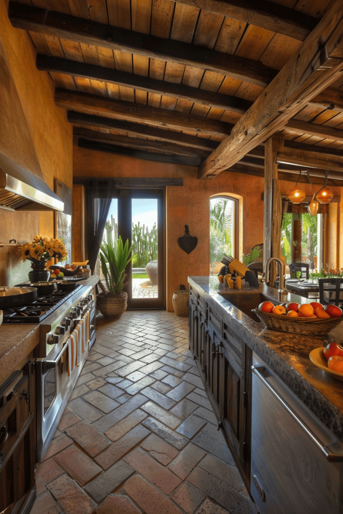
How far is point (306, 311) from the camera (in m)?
1.239
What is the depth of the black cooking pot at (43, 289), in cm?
237.6
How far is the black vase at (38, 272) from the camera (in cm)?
276.6
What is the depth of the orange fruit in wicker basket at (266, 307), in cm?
131.0
